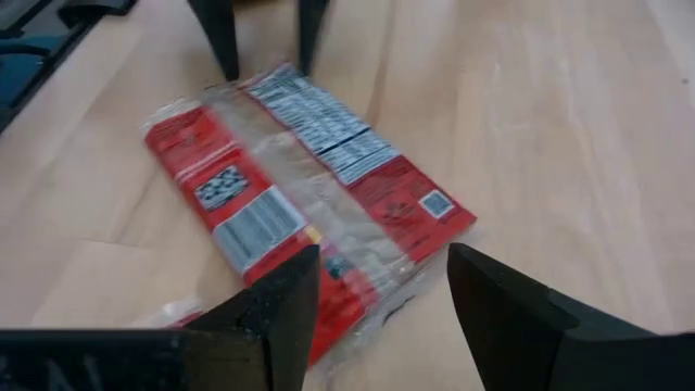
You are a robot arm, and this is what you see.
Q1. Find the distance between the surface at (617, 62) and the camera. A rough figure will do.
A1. 9 inches

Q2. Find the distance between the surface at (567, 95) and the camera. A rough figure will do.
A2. 9 inches

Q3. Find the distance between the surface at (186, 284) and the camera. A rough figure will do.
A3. 7 inches

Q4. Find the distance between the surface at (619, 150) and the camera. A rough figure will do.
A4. 8 inches

